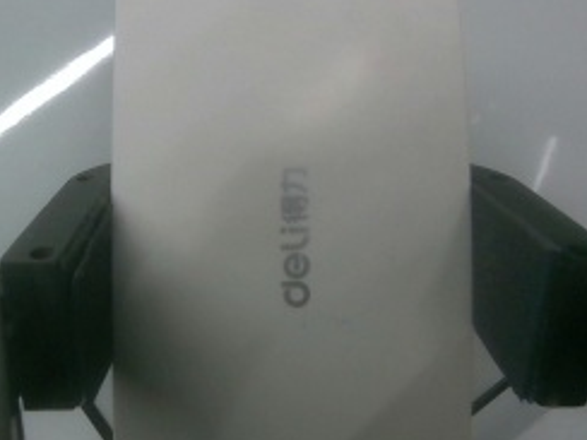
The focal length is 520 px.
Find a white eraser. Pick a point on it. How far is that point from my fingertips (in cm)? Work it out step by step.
Where the fingertips would meet: pixel (280, 200), depth: about 11.4 cm
White eraser: pixel (289, 162), depth: about 8.8 cm
Ahead = object depth - fingertip depth = 8.8 - 11.4 = -2.6 cm
Right of the fingertips: about -0.1 cm
Down from the fingertips: about -0.8 cm
Distance = sqrt(ahead^2 + right^2 + down^2) = sqrt((-2.6)^2 + (-0.1)^2 + (-0.8)^2) = 2.7 cm
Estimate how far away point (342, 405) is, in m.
0.09
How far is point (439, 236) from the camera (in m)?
0.09
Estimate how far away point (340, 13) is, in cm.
9.2
